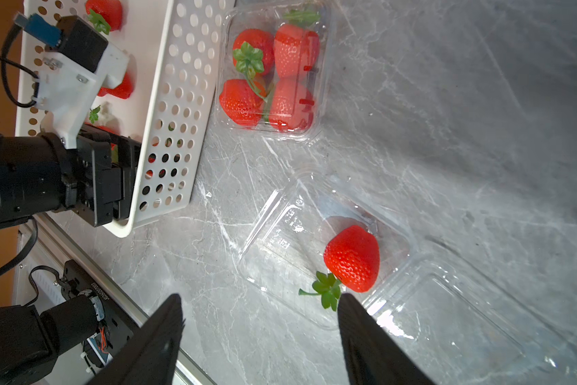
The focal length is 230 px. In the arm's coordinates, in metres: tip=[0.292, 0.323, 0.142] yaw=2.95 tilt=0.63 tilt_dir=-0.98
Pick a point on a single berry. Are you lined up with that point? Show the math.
Single berry: at (352, 257)
Going straight down, the gripper lands at: (326, 232)
Offset right in the picture ≈ 0.026 m
Offset up in the picture ≈ -0.005 m
Picture right, in the arm's axes = (cos(yaw), sin(yaw)) = (cos(2.95), sin(2.95)) = (-0.982, 0.190)
Picture up, in the arm's axes = (-sin(yaw), cos(yaw)) = (-0.190, -0.982)
Move = offset right × picture right + offset up × picture up = 0.026 × (-0.982, 0.190) + (-0.005) × (-0.190, -0.982) = (-0.025, 0.010) m
Target = tip + move = (0.292, 0.323) + (-0.025, 0.010) = (0.267, 0.333) m
Length of the move = √((-0.025)² + 0.010²) = 0.027 m
Lined up (within 0.02 m)? 0.027 ≥ 0.02, so no
